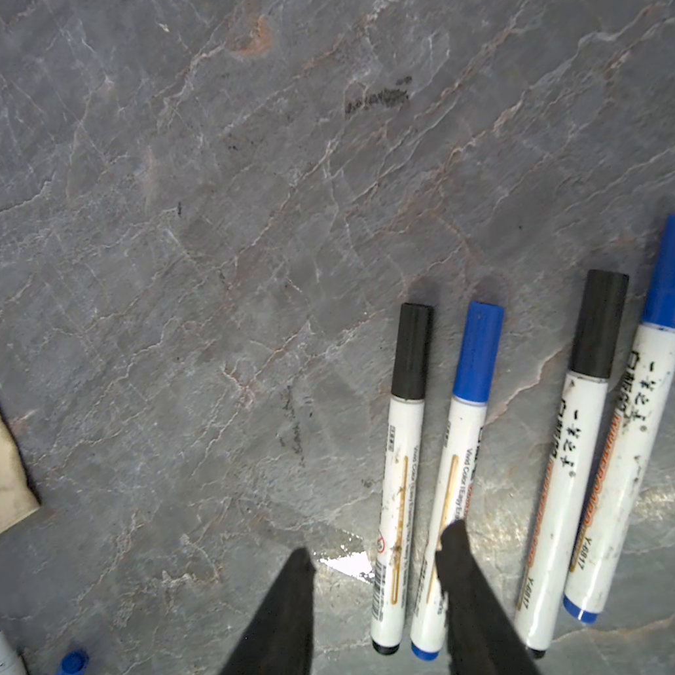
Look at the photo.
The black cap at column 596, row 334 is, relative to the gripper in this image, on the right.
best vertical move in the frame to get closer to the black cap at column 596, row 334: up
